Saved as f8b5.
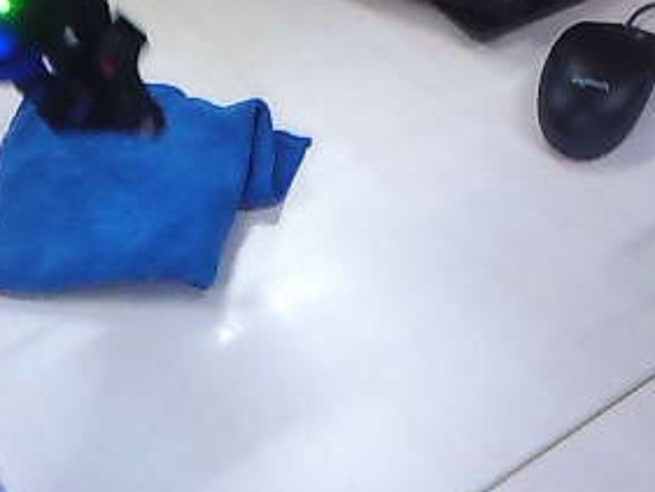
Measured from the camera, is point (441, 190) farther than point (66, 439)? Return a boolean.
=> True
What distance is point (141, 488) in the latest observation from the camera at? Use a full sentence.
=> Relative to the camera, point (141, 488) in the latest observation sits at a depth of 50.2cm.
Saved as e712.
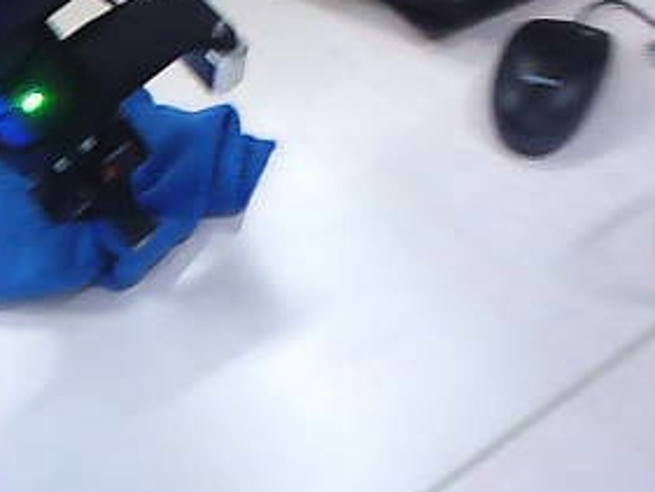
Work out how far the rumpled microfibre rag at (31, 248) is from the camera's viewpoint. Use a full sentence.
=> The rumpled microfibre rag at (31, 248) appears at a camera distance of 54.9cm.
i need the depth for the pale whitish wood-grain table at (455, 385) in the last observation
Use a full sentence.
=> Judging by eye, the pale whitish wood-grain table at (455, 385) in the last observation is 51.9cm from the camera.
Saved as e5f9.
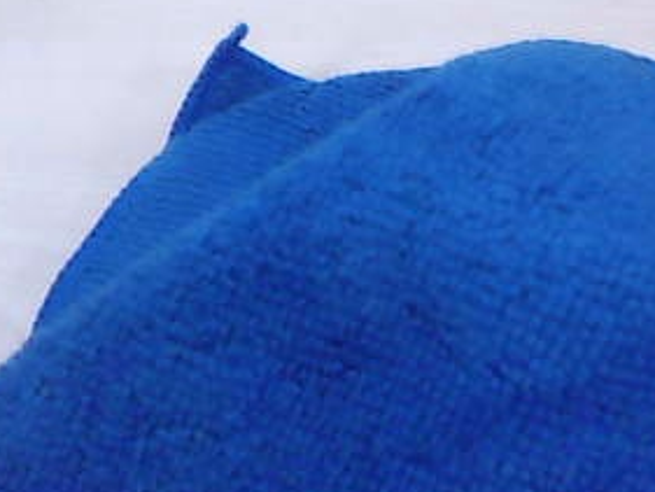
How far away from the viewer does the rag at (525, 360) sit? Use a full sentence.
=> In this image, the depth of the rag at (525, 360) is roughly 13.0cm.
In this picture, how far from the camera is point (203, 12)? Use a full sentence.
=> The camera is separated from point (203, 12) by 26.7cm.
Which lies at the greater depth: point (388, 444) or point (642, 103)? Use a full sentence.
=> In this photo, of point (388, 444) and point (642, 103), the more distant one is point (642, 103).
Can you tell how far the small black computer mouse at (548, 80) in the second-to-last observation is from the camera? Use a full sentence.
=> In camera coordinates, the small black computer mouse at (548, 80) in the second-to-last observation has a depth of 59.9cm.
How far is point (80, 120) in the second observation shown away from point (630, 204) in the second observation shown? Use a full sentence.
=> Point (80, 120) in the second observation shown and point (630, 204) in the second observation shown sit about 30.0cm from each other.
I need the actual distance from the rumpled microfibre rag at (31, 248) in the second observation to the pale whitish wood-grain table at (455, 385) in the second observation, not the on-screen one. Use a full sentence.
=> Measured in 3D, the distance from the rumpled microfibre rag at (31, 248) in the second observation to the pale whitish wood-grain table at (455, 385) in the second observation is 22.8cm.
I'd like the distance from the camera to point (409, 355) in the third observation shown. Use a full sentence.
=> Judging by eye, point (409, 355) in the third observation shown is 13.5cm from the camera.
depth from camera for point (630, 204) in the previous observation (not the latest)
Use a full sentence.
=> The distance between the lens and point (630, 204) in the previous observation (not the latest) is 58.2cm.
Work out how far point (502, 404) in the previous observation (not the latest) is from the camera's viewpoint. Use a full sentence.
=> The z-distance from the camera to point (502, 404) in the previous observation (not the latest) is 51.1cm.
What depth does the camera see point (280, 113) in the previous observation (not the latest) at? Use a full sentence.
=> Along the camera's viewing axis, point (280, 113) in the previous observation (not the latest) is 64.3cm out.
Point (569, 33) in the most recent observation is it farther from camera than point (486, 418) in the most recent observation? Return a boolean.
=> True
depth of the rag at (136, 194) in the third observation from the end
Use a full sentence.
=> Along the camera's viewing axis, the rag at (136, 194) in the third observation from the end is 58.7cm out.
